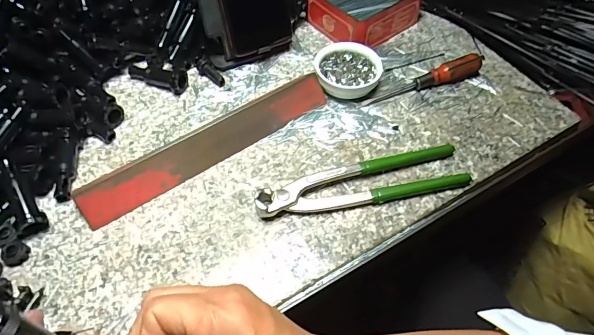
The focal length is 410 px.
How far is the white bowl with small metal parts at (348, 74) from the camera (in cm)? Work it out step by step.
Opposite edges: (314, 69), (384, 69)
Physical size across the view ≈ 7.7 cm
Size in pixels = 384 - 314 = 70 px
Distance from the camera = focal length × physical size / size in pixels = 410 × 7.7 / 70 = 45.1 cm
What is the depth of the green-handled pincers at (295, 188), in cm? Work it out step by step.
Opposite edges: (258, 217), (469, 173)
Physical size across the view ≈ 20.0 cm
Size in pixels = √((469 - 258)² + (217 - 173)²) = 216 px
Distance from the camera = focal length × physical size / size in pixels = 410 × 20.0 / 216 = 38.0 cm
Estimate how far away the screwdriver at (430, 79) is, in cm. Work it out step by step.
Opposite edges: (360, 104), (484, 58)
Physical size across the view ≈ 14.7 cm
Size in pixels = √((484 - 360)² + (104 - 58)²) = 132 px
Distance from the camera = focal length × physical size / size in pixels = 410 × 14.7 / 132 = 45.7 cm
